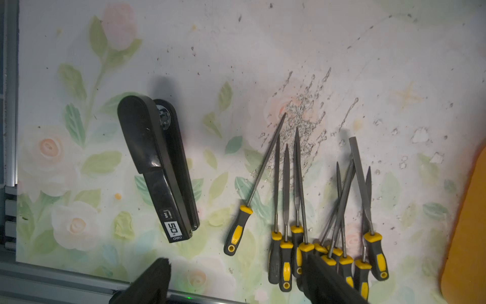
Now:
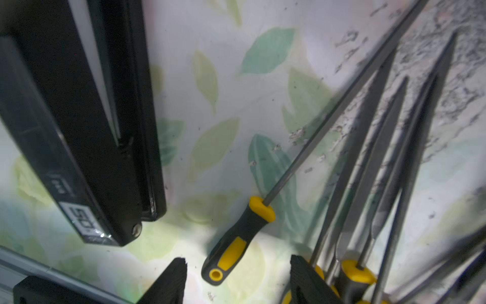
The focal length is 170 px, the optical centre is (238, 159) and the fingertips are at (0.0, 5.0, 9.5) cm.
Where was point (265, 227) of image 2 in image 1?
[249, 217]
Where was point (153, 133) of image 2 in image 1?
[190, 186]
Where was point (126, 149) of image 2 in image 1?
[182, 196]
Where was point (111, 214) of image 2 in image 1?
[184, 224]
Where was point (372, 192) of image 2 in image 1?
[290, 190]
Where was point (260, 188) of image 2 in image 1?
[243, 200]
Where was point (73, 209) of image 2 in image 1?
[169, 224]
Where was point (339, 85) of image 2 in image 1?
[264, 151]
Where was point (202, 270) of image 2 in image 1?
[224, 248]
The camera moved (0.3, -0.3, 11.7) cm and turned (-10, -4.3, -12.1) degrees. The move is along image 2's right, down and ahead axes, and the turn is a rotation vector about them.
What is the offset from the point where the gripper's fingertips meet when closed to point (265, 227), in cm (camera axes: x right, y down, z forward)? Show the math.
Match in image 1: (249, 217)
Lens distortion: small
Without the rotation = (249, 217) rotated by (10, 4.3, 12.1) degrees = (252, 188)
Parallax in y = 188 - 227 = -39 px
Pixels from centre = 188 - 159 = 29 px
Depth = (focal length * move down - pixels from centre * move ahead) / parallax = (170 * (-0.3) - 29 * 11.7) / (-39) = (-51 - 339.3) / (-39) = -390.3 / (-39) = 10.0 cm
Right of the camera: about 1.6 cm
Down from the camera: about 3.7 cm
Offset = (right, down, depth) - fingertips = (1.6, 3.7, 10.0) - (0.0, 5.0, 9.5) = (1.6, -1.3, 0.5) cm
Between the fingers? maybe
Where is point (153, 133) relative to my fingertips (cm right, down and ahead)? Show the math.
Match in image 1: (190, 186)
Lens distortion: small
Without the rotation = (190, 186) rotated by (10, 4.3, 12.1) degrees = (202, 147)
Parallax in x = 202 - 153 = 49 px
Pixels from centre = 202 - 238 = -36 px
Depth = (focal length * move right - pixels from centre * move ahead) / parallax = (170 * 0.3 - (-36) * 11.7) / 49 = (51 - (-421.2)) / 49 = 472.2 / 49 = 9.6 cm
Right of the camera = (x - centre x) * depth / focal length = (153 - 238) * 9.6 / 170 = -4.8 cm
Down from the camera = (y - centre y) * depth / focal length = (133 - 159) * 9.6 / 170 = -1.5 cm
Offset = (right, down, depth) - fingertips = (-4.8, -1.5, 9.6) - (0.0, 5.0, 9.5) = (-4.8, -6.5, 0.1) cm
Between the fingers? no
